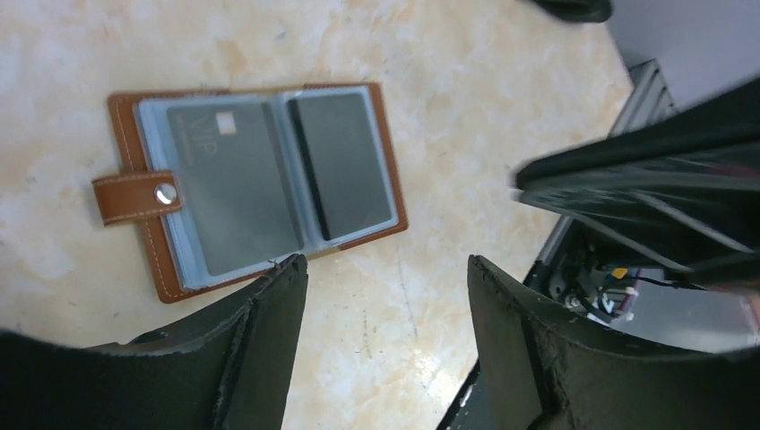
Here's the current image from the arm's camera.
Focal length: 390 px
Side offset from my fingertips to the dark grey card near (233, 178), in centimeters? Just the number. Positive means right.
-8.0
How far is the card holder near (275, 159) from where the fingertips are, in centimeters? Just the number.
10.4
how far forward must the claw go to be level with the dark grey card near (233, 178)
Report lengths in centimeters. Just the number.
6.3
